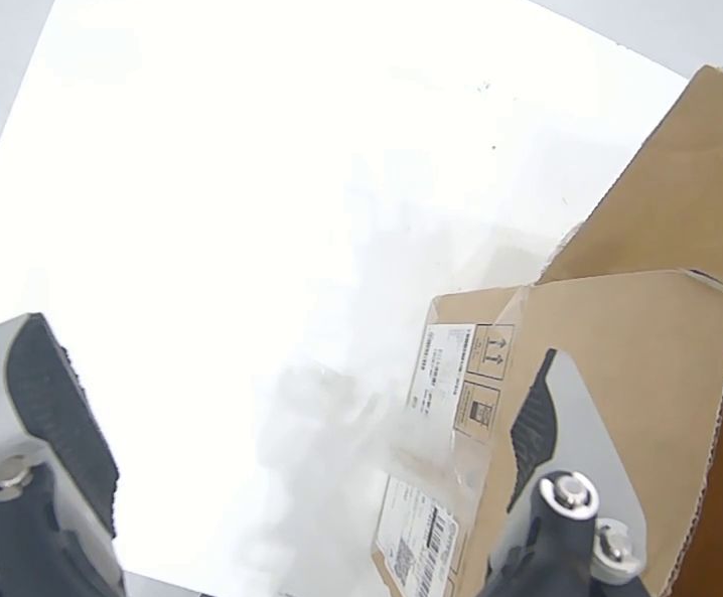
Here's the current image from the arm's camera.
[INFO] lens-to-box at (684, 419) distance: 0.180m.
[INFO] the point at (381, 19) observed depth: 0.437m.
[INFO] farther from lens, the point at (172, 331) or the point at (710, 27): The point at (710, 27).
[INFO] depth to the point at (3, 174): 0.361m.
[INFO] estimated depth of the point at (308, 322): 0.413m.
